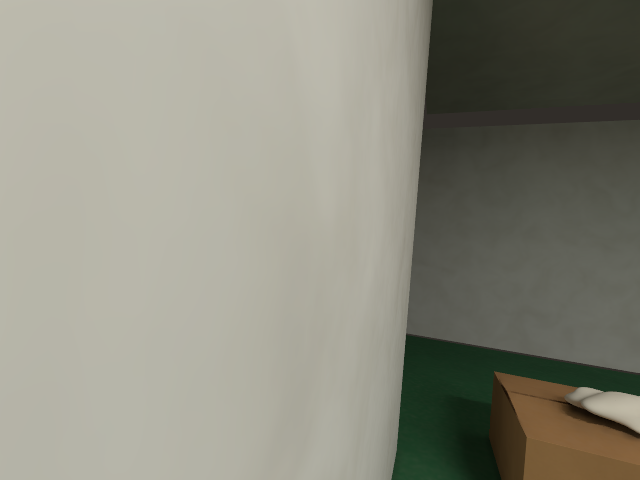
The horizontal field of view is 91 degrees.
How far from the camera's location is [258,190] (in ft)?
0.816

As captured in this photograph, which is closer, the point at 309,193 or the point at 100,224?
the point at 100,224

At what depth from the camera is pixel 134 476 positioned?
159mm

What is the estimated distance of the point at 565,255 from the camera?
4.446m

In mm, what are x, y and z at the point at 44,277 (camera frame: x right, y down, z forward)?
(-101, 14, 116)

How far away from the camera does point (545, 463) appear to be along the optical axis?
1.547 meters

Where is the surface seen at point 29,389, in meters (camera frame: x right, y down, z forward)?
(-0.105, 0.054, 0.114)

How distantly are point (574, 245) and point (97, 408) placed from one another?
563.0 cm

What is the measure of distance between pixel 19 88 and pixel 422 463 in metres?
2.591

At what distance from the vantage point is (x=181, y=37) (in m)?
0.166

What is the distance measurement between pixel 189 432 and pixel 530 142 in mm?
5668

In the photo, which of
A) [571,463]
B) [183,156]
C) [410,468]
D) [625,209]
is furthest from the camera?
[625,209]

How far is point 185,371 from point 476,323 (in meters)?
5.367

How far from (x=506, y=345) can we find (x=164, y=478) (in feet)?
18.036

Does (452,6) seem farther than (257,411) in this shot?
Yes

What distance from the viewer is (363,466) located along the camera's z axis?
33.59 inches

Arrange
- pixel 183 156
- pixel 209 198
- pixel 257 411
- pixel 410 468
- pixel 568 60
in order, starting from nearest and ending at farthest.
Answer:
1. pixel 183 156
2. pixel 209 198
3. pixel 257 411
4. pixel 410 468
5. pixel 568 60

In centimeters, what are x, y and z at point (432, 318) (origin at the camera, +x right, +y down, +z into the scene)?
(179.2, 125.0, 501.8)

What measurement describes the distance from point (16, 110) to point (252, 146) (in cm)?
14.4

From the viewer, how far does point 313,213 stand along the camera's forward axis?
36.4 centimetres

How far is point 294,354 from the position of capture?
0.343 metres

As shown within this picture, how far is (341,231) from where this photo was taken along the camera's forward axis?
47.9 cm

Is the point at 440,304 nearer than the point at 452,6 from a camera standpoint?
No
